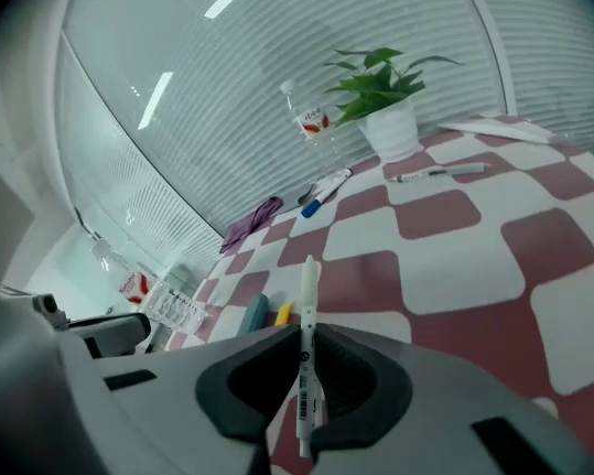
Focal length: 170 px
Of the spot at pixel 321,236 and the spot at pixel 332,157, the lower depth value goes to the spot at pixel 321,236.
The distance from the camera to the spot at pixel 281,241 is 31 cm.
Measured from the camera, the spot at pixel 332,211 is 27 cm away.
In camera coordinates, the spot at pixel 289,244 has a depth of 28 cm.
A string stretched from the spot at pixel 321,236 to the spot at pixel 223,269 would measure 28 cm.
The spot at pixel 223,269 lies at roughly 39 cm from the camera.
